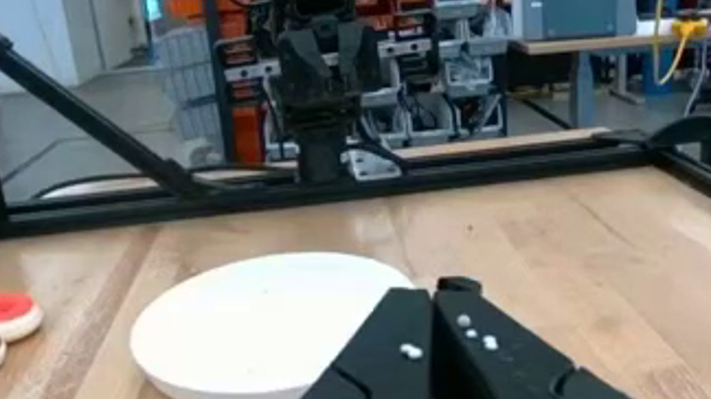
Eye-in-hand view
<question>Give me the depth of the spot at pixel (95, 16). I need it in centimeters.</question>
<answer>469 centimeters</answer>
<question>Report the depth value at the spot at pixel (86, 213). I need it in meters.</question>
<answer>0.72 meters</answer>
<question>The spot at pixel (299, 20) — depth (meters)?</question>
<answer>0.59 meters</answer>
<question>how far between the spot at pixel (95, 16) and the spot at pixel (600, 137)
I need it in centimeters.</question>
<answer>454 centimeters</answer>
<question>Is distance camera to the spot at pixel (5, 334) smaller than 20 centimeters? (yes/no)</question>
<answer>no</answer>
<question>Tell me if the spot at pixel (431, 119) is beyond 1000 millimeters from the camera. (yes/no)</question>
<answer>yes</answer>
